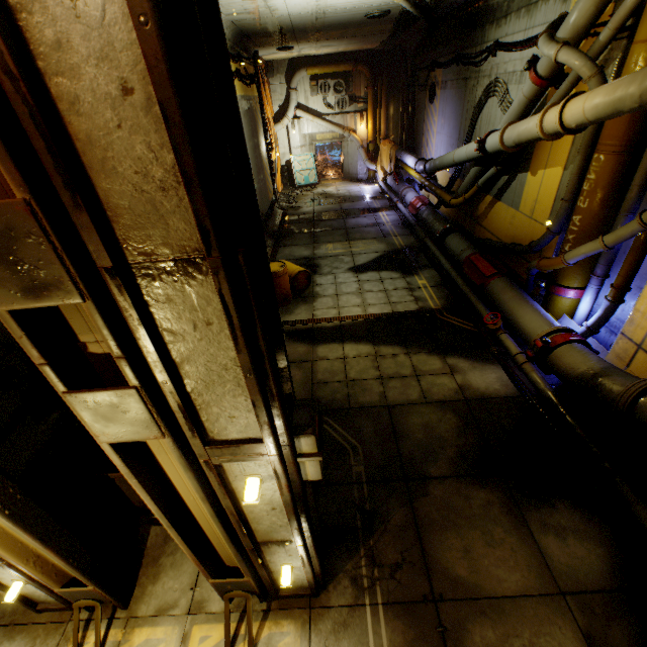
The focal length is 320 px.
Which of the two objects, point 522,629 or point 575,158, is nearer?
point 522,629

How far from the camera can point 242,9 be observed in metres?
8.66

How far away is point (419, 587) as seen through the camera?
399 centimetres

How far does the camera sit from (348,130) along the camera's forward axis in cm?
2127

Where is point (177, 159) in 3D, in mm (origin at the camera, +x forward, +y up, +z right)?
(1215, 617, -549)

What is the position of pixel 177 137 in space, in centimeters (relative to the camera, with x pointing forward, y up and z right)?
(118, 67, -53)

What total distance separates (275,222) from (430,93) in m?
9.40

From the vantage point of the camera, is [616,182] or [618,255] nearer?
[616,182]

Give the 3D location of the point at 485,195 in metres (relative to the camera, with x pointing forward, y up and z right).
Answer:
(10.84, 4.28, 5.43)

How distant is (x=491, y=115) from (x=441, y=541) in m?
11.6

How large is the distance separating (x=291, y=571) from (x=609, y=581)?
3817 mm

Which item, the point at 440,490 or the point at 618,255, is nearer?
the point at 440,490

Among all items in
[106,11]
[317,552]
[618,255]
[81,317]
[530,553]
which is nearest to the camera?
[106,11]

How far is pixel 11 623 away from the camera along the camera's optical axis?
405 centimetres

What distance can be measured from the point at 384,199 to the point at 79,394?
61.7 ft

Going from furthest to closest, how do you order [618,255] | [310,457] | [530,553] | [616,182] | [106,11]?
1. [618,255]
2. [616,182]
3. [530,553]
4. [310,457]
5. [106,11]

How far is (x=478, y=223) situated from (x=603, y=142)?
18.5 ft

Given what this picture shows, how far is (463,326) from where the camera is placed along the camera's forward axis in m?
8.22

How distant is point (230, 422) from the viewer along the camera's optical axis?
2.17 metres

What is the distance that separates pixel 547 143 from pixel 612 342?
4.84 metres

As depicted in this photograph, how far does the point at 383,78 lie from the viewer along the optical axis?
19.5 m

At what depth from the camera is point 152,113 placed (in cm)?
118

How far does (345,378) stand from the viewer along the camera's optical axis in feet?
23.1
